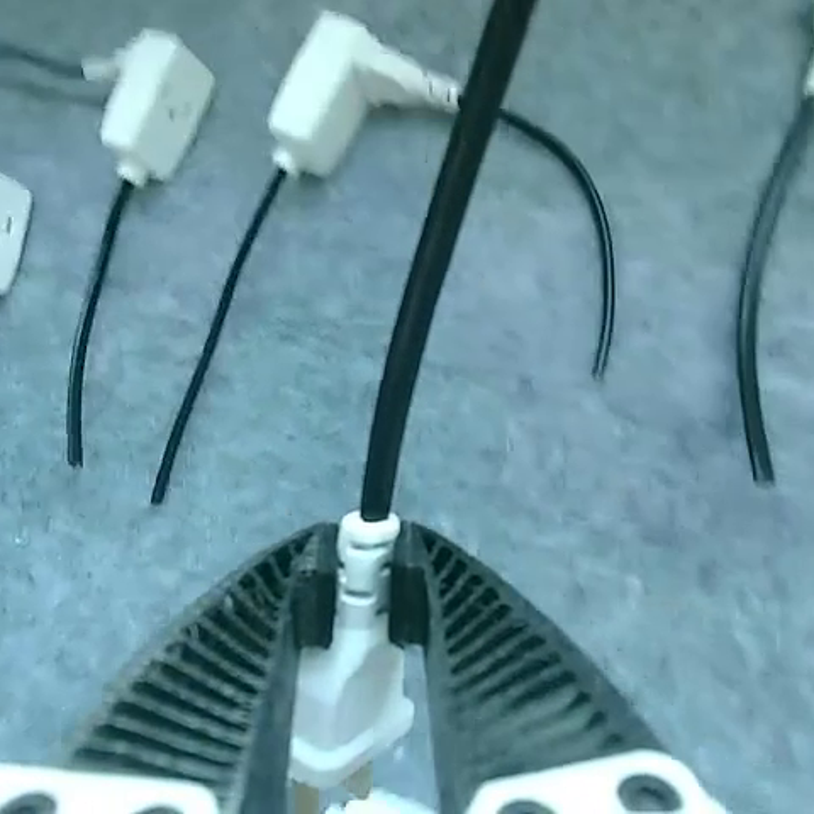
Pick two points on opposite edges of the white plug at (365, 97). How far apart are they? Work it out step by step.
Physical size: about 5.2 cm
Edges: (318, 176), (394, 51)
Size in pixels = sqrt((394 - 318)^2 + (176 - 51)^2) = 146 px
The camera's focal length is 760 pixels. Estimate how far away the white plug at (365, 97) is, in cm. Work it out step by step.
Depth = focal length * physical size / size in pixels = 760 * 5.2 / 146 = 27.1 cm
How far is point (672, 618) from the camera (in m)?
0.21
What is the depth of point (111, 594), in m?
0.28
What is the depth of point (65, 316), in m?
0.32
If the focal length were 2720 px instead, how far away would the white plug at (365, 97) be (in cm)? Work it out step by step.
Depth = focal length * physical size / size in pixels = 2720 * 5.2 / 146 = 96.9 cm
